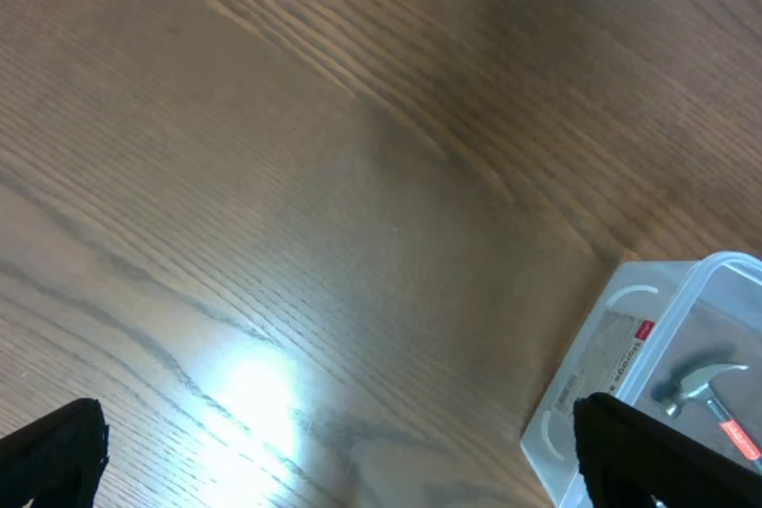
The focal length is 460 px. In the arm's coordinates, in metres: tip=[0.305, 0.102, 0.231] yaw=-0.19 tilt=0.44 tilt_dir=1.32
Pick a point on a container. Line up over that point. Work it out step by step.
Container: pixel (668, 326)
Spot straight below the gripper: (344, 295)
Offset right in the image ≈ 0.174 m
Offset up in the image ≈ -0.006 m
Image right, in the arm's axes = (cos(yaw), sin(yaw)) = (cos(-0.19), sin(-0.19)) = (0.982, -0.189)
Image up, in the arm's axes = (-sin(yaw), cos(yaw)) = (0.189, 0.982)
Move = offset right · image right + offset up · image up = 0.174 · (0.982, -0.189) + (-0.006) · (0.189, 0.982) = (0.170, -0.039) m
New position = tip + move = (0.305, 0.102) + (0.170, -0.039) = (0.475, 0.063) m
Distance to move = √(0.170² + (-0.039)²) = 0.174 m
Lined up before the move (within 0.02 m)? 0.174 ≥ 0.02, so no
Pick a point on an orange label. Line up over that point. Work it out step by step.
Orange label: pixel (734, 431)
Spot straight below the gripper: (344, 295)
Offset right in the image ≈ 0.290 m
Offset up in the image ≈ -0.099 m
Image right, in the arm's axes = (cos(yaw), sin(yaw)) = (cos(-0.19), sin(-0.19)) = (0.982, -0.189)
Image up, in the arm's axes = (-sin(yaw), cos(yaw)) = (0.189, 0.982)
Move = offset right · image right + offset up · image up = 0.290 · (0.982, -0.189) + (-0.099) · (0.189, 0.982) = (0.266, -0.152) m
New position = tip + move = (0.305, 0.102) + (0.266, -0.152) = (0.571, -0.050) m
Distance to move = √(0.266² + (-0.152)²) = 0.306 m
Lined up before the move (within 0.02 m)? 0.306 ≥ 0.02, so no
